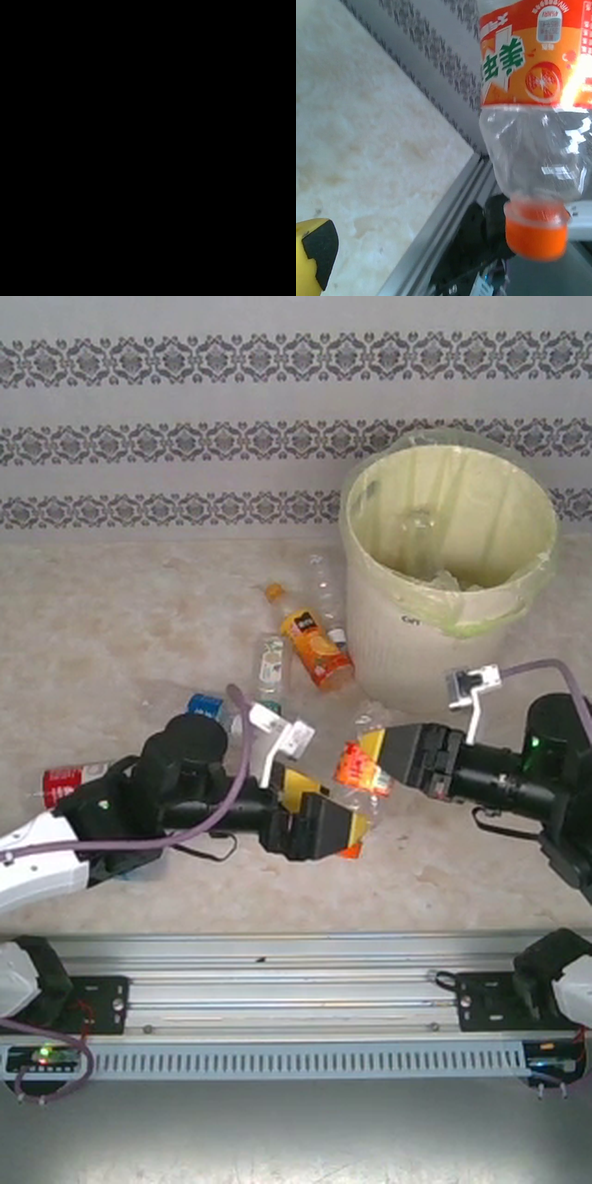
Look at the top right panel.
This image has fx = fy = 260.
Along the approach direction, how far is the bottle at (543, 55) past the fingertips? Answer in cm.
3.1 cm
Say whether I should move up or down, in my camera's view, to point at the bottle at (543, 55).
up
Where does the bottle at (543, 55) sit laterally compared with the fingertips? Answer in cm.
right 2.8 cm
